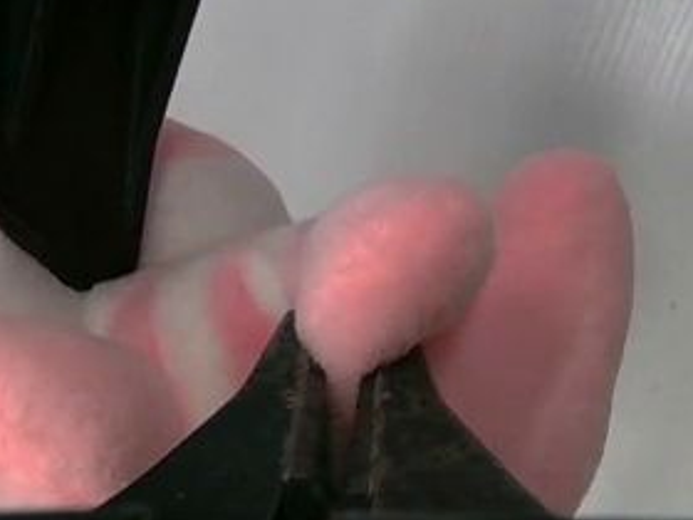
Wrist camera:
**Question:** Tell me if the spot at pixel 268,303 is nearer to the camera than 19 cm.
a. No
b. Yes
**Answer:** b

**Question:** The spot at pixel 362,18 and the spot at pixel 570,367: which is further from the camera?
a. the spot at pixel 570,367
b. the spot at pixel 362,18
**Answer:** b

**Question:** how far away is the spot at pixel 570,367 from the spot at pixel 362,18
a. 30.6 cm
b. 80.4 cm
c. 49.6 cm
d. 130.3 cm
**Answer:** a

